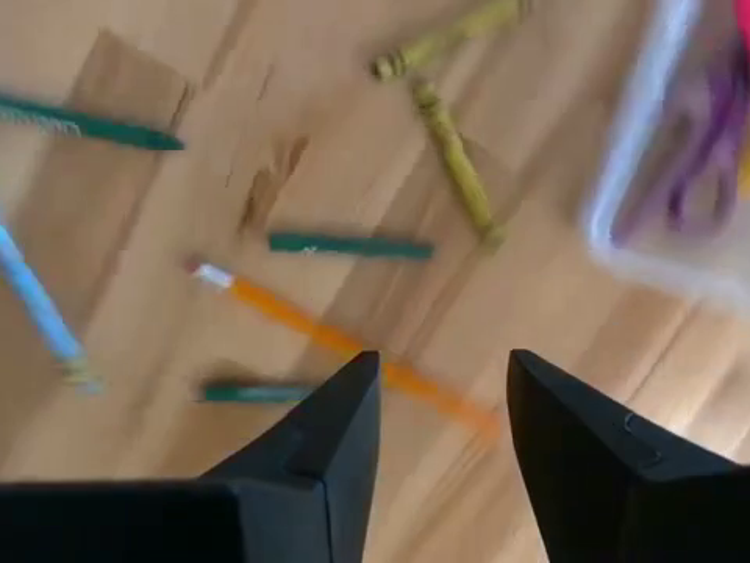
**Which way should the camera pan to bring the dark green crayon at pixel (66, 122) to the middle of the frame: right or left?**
left

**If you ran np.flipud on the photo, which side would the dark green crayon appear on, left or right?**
left

